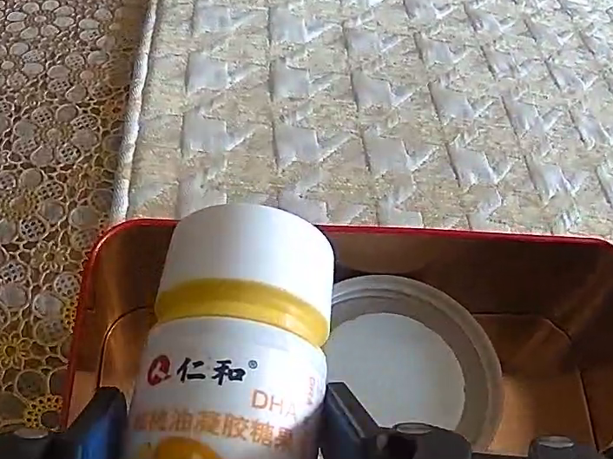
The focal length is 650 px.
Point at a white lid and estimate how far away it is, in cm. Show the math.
Location: (274, 248)
Edges: (170, 243), (333, 270)
Size in the image = √((333 - 170)² + (270 - 243)²) = 165 px
Real size ≈ 3.9 cm
Distance from the camera = focal length × real size / size in the image = 650 × 3.9 / 165 = 15.4 cm
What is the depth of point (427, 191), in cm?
28.7
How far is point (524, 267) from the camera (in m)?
0.207
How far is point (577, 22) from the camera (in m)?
0.385
